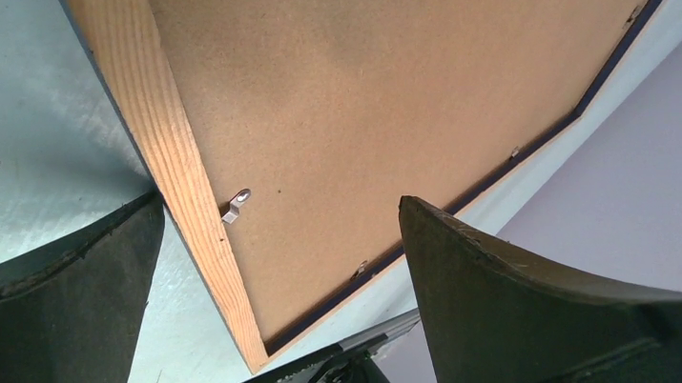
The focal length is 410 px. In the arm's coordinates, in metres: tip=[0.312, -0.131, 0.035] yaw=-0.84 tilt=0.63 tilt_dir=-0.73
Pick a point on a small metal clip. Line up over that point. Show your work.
Small metal clip: pixel (230, 213)
Where the gripper would land: (246, 167)
Offset right in the image ≈ -0.010 m
Offset up in the image ≈ -0.023 m
Image right, in the arm's axes = (cos(yaw), sin(yaw)) = (cos(-0.84), sin(-0.84)) = (0.667, -0.745)
Image up, in the arm's axes = (-sin(yaw), cos(yaw)) = (0.745, 0.667)
Move = offset right × image right + offset up × image up = -0.010 × (0.667, -0.745) + (-0.023) × (0.745, 0.667) = (-0.024, -0.008) m
Target = tip + move = (0.312, -0.131) + (-0.024, -0.008) = (0.288, -0.139) m
Length of the move = √((-0.024)² + (-0.008)²) = 0.025 m
Lined up before the move (within 0.02 m)? 0.025 ≥ 0.02, so no
